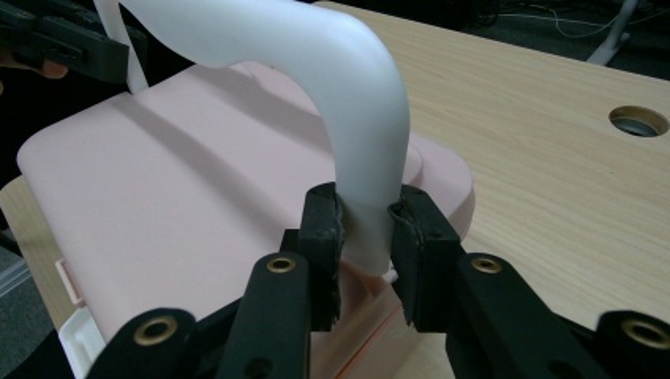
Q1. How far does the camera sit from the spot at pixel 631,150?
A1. 32.7 cm

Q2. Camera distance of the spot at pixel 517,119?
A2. 37.6 cm

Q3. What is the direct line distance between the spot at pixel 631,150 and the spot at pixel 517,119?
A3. 10.5 cm

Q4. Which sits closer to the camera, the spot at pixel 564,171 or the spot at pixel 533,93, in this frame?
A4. the spot at pixel 564,171

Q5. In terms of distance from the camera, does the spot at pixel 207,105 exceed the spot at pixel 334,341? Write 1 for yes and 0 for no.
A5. 1

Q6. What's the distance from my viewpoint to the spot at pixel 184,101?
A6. 20.6 cm

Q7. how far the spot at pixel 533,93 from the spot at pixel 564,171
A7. 12.2 cm

